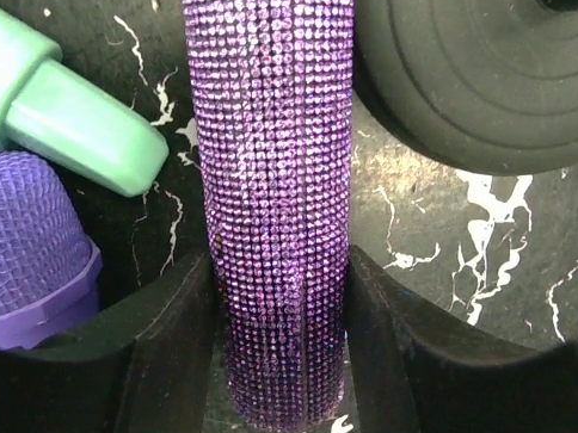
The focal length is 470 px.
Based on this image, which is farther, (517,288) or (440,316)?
(517,288)

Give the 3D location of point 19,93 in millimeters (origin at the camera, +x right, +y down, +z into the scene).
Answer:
(-60, -28, 102)

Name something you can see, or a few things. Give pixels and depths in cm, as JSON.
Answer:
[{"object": "mint green microphone", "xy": [34, 87], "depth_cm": 10.3}, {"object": "glittery purple microphone", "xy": [272, 147], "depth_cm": 10.1}]

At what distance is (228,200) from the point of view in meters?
0.109

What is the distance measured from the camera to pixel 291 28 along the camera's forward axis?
0.092 m

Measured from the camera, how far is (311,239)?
0.110m

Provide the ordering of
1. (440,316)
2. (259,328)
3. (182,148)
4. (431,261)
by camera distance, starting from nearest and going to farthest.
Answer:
(440,316), (259,328), (182,148), (431,261)

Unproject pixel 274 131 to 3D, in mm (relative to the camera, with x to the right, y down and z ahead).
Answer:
(-3, -18, 100)

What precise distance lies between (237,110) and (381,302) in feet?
0.165

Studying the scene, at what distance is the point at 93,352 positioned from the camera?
0.116 feet

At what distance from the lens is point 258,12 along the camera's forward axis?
9.0cm

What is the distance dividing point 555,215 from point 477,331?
97mm

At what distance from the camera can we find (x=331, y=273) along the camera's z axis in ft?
0.384

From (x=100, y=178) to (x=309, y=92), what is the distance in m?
0.058

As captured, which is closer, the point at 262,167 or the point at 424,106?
the point at 262,167

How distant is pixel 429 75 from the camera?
123 millimetres

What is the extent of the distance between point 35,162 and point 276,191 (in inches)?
2.30

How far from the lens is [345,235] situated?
120 mm
